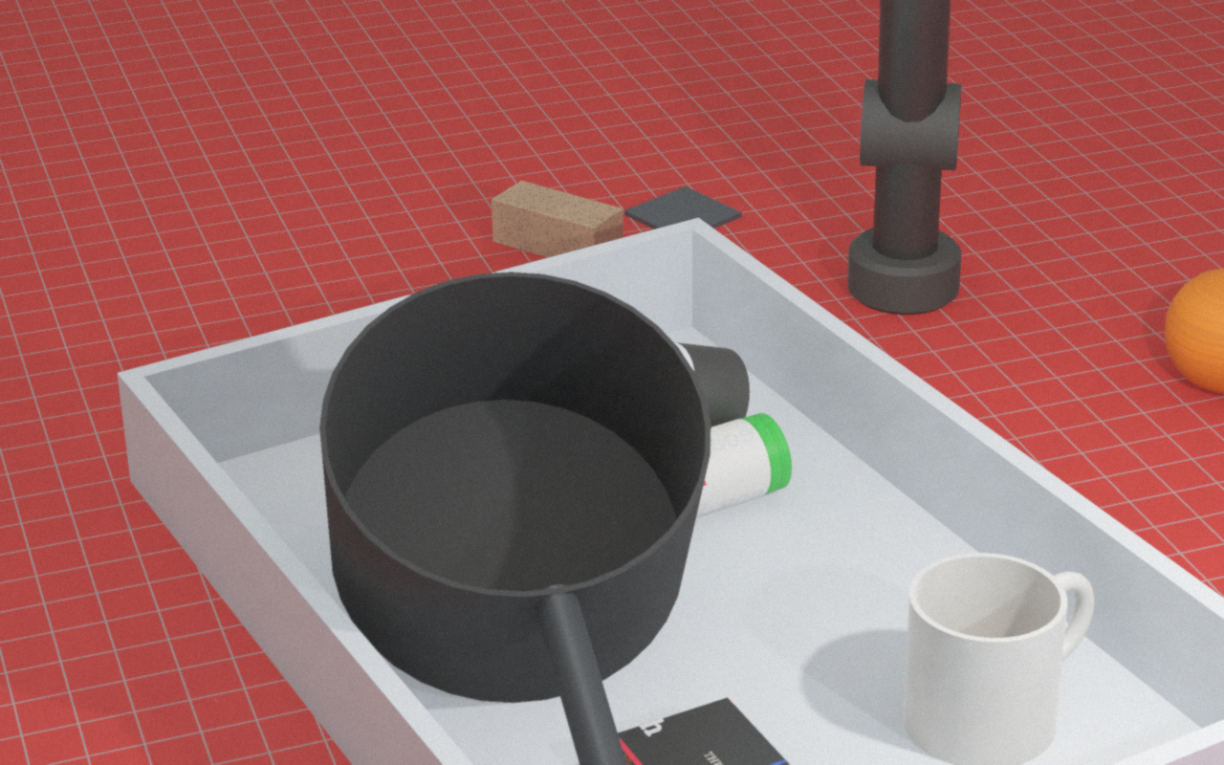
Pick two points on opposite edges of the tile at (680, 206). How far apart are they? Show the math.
Real span ≈ 7.4 cm
Edges: (627, 208), (729, 206)
Apparent span = √((729 - 627)² + (208 - 206)²) = 102 px
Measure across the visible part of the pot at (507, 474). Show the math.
Real span ≈ 22.7 cm
Edges: (441, 690), (567, 279)
Apparent span = √((567 - 441)² + (690 - 279)²) = 430 px
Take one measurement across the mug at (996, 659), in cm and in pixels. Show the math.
Real span ≈ 7.7 cm
Edges: (907, 655), (1061, 663)
Apparent span = √((1061 - 907)² + (663 - 655)²) = 154 px
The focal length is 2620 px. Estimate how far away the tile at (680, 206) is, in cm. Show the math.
Depth = focal length × real span / apparent span = 2620 × 7.4 / 102 = 190.1 cm
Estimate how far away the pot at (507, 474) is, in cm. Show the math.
Depth = focal length × real span / apparent span = 2620 × 22.7 / 430 = 138.3 cm
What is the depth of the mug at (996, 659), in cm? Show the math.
Depth = focal length × real span / apparent span = 2620 × 7.7 / 154 = 131.0 cm
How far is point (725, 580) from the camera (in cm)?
146.9
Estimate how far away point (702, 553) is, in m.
1.494
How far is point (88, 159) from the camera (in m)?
1.981
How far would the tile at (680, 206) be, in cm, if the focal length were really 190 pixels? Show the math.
Depth = focal length × real span / apparent span = 190 × 7.4 / 102 = 13.8 cm
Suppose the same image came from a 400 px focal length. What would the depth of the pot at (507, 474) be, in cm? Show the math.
Depth = focal length × real span / apparent span = 400 × 22.7 / 430 = 21.1 cm
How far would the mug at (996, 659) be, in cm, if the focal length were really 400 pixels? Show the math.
Depth = focal length × real span / apparent span = 400 × 7.7 / 154 = 20.0 cm
